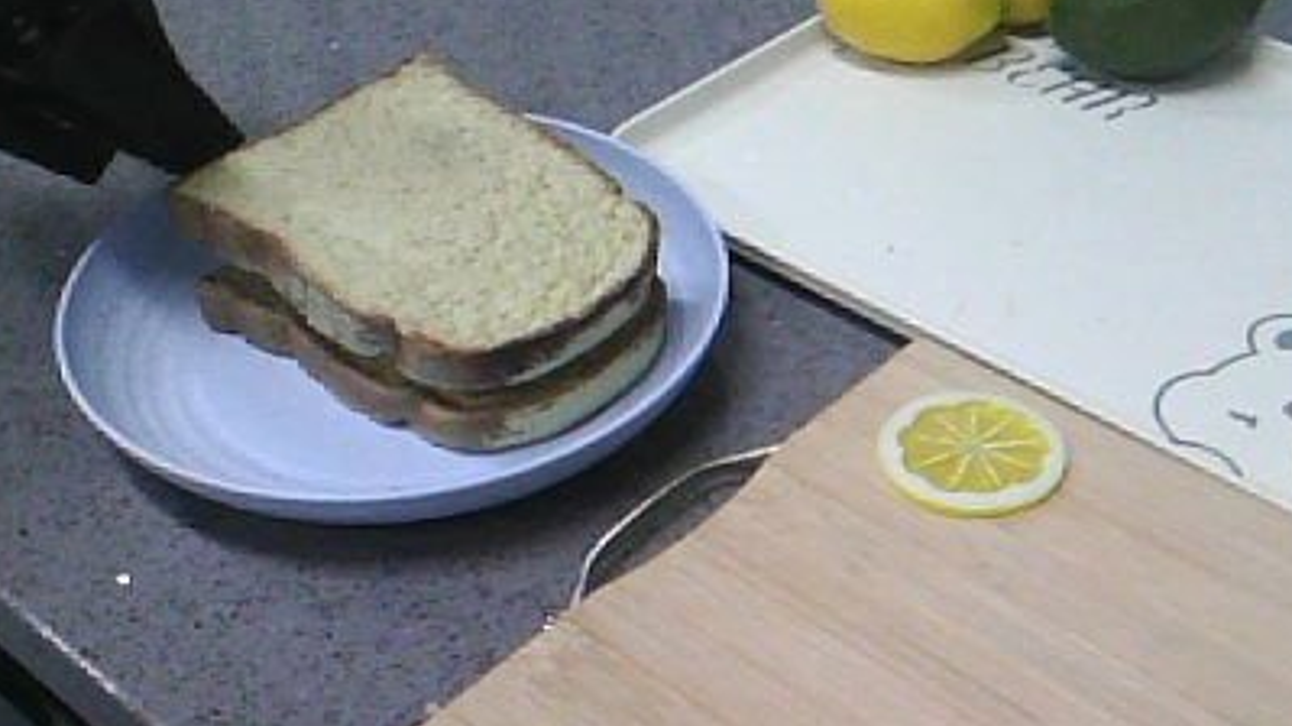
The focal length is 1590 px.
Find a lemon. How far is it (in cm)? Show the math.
Position in the image: (973, 455)
Edge pixels: (879, 453), (1066, 453)
Apparent span = 1066 − 879 = 187 px
Real span ≈ 5.8 cm
Depth = focal length × real span / apparent span = 1590 × 5.8 / 187 = 49.3 cm
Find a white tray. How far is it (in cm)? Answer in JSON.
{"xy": [1202, 260], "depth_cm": 59.5}
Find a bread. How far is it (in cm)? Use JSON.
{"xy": [425, 228], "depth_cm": 52.2}
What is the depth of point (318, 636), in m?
0.47
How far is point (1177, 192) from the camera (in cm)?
62.9
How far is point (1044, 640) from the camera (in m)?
0.44
